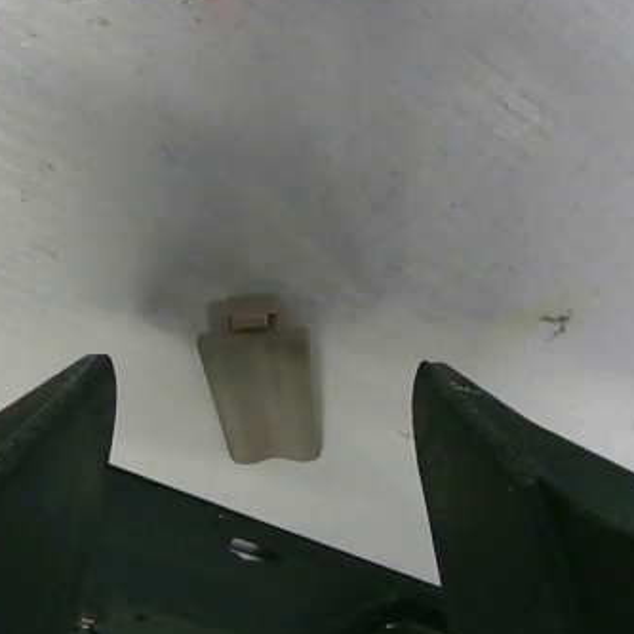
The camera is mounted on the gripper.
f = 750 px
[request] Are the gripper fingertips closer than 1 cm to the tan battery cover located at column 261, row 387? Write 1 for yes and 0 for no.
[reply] 0
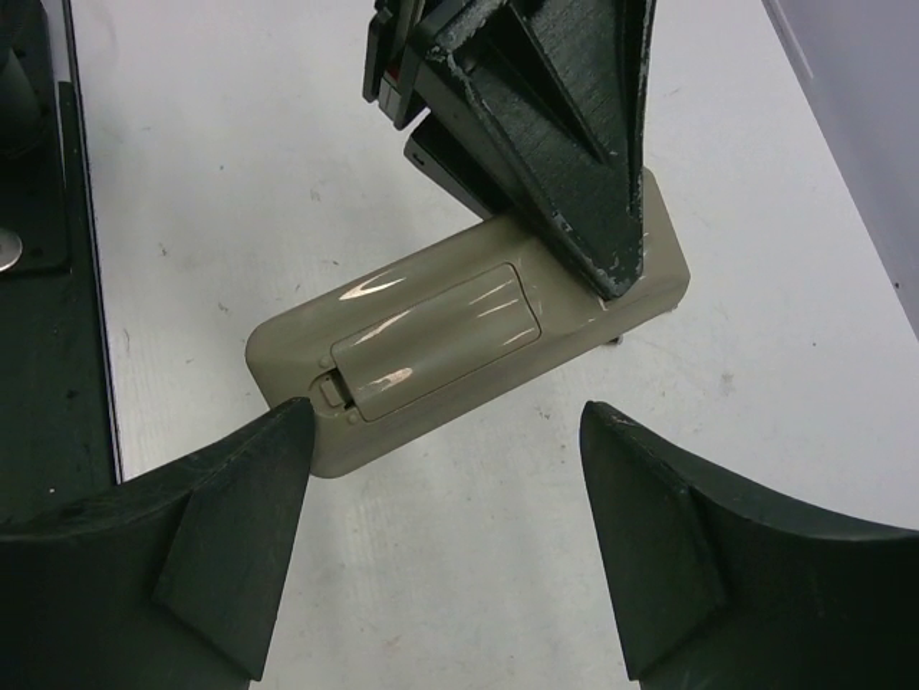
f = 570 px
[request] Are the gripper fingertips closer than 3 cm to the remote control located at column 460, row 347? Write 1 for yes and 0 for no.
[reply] 1
